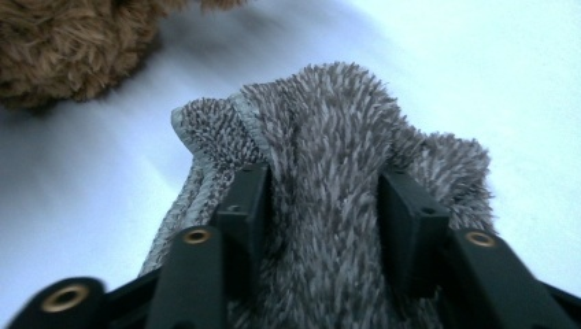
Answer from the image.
Looking through the camera, the spot at (354, 299) is about 7.1 cm away.
Looking through the camera, the spot at (524, 128) is about 13.1 cm away.
Looking through the camera, the spot at (365, 100) is about 9.6 cm away.
Looking through the camera, the spot at (262, 106) is about 9.9 cm away.
Looking through the camera, the spot at (287, 251) is about 8.1 cm away.
Looking through the camera, the spot at (447, 39) is about 15.9 cm away.
